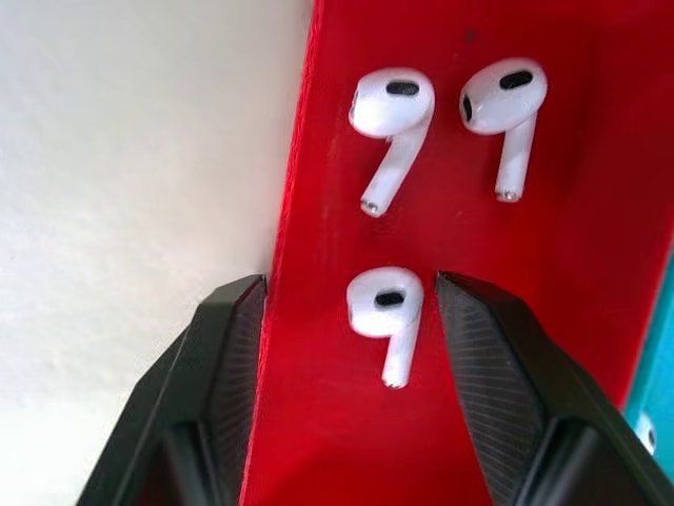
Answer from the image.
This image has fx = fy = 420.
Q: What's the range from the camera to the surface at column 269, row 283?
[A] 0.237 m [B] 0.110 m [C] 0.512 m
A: [B]
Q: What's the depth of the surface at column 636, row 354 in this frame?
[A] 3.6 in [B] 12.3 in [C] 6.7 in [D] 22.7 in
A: [A]
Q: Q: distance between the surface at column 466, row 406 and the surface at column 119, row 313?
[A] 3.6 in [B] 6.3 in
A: [A]
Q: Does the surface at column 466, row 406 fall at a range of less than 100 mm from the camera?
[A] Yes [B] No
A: [A]
